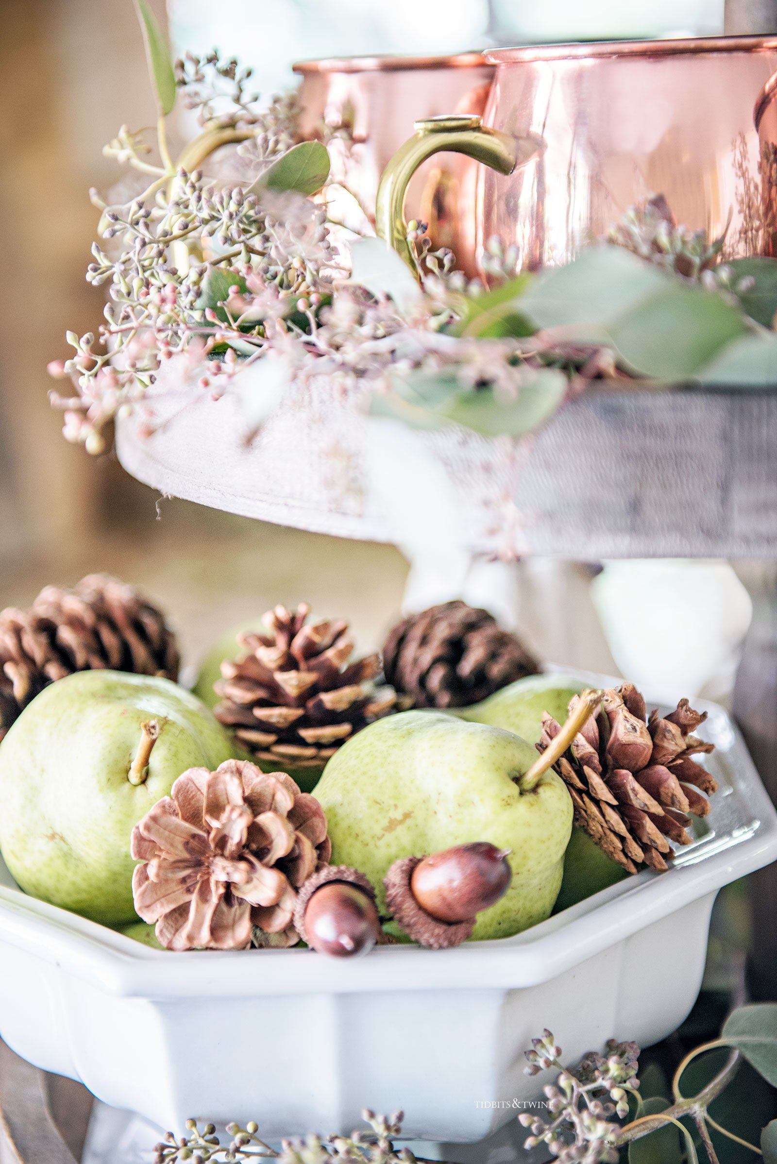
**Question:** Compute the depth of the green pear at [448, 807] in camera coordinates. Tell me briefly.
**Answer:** It's about 434 millimetres away.

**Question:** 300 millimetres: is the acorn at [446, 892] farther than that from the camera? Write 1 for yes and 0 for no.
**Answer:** 1

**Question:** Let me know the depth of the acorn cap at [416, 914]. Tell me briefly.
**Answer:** About 408 millimetres from the camera.

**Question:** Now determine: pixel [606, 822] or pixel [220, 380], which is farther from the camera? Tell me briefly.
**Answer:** It would be pixel [606, 822].

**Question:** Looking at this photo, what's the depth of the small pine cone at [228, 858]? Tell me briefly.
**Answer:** Roughly 419 millimetres from the viewpoint.

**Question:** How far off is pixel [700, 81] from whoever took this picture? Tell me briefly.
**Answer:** Pixel [700, 81] sits about 376 millimetres away.

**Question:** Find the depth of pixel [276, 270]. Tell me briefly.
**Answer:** Close to 414 millimetres.

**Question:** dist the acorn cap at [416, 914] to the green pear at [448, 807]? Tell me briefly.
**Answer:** It comes to 38 millimetres.

